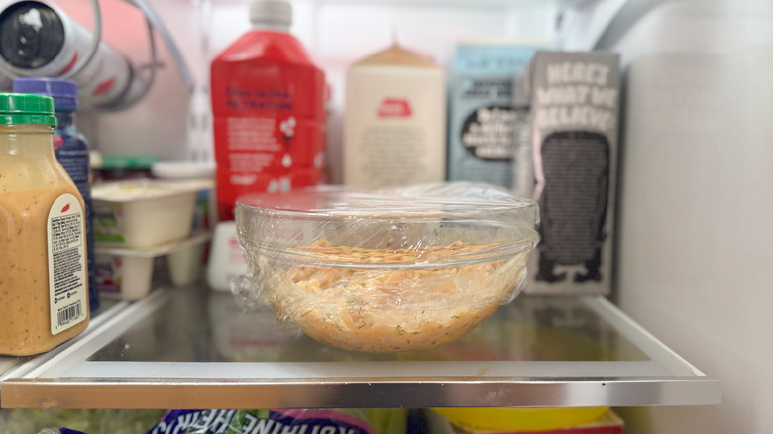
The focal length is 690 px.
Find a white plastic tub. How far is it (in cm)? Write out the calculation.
Pixel: (145, 263)
Opposite edges: (96, 277), (205, 250)
Span in pixels = √((205 − 96)² + (277 − 250)²) = 112 px
Physical span ≈ 10.3 cm
Distance = focal length × physical span ÷ span in pixels = 690 × 10.3 ÷ 112 = 63.5 cm
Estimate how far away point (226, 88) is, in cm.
66.2
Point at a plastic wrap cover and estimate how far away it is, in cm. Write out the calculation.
Pixel: (386, 260)
Opposite edges: (250, 266), (532, 248)
Span in pixels = √((532 − 250)² + (266 − 248)²) = 283 px
Physical span ≈ 20.0 cm
Distance = focal length × physical span ÷ span in pixels = 690 × 20.0 ÷ 283 = 48.8 cm
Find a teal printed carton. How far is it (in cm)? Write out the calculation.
Pixel: (488, 110)
Opposite edges: (477, 180), (498, 42)
Span in pixels = √((498 − 477)² + (180 − 42)²) = 140 px
Physical span ≈ 15.0 cm
Distance = focal length × physical span ÷ span in pixels = 690 × 15.0 ÷ 140 = 73.9 cm
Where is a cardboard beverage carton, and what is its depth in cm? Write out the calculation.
Pixel: (573, 168)
Opposite edges: (571, 291), (575, 52)
Span in pixels = √((575 − 571)² + (291 − 52)²) = 239 px
Physical span ≈ 22.4 cm
Distance = focal length × physical span ÷ span in pixels = 690 × 22.4 ÷ 239 = 64.7 cm
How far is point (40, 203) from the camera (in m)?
0.47
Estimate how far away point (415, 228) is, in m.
0.48
